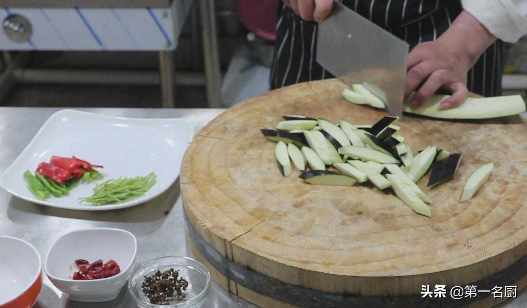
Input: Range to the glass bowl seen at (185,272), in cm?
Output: 108.2
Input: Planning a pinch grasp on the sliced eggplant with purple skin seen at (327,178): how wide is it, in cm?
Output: 1.7
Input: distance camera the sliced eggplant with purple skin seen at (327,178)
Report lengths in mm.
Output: 1151
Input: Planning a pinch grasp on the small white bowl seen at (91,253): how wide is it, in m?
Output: 0.106
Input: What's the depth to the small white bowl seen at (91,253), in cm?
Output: 109.8
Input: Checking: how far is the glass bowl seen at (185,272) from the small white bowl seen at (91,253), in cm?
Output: 11.2
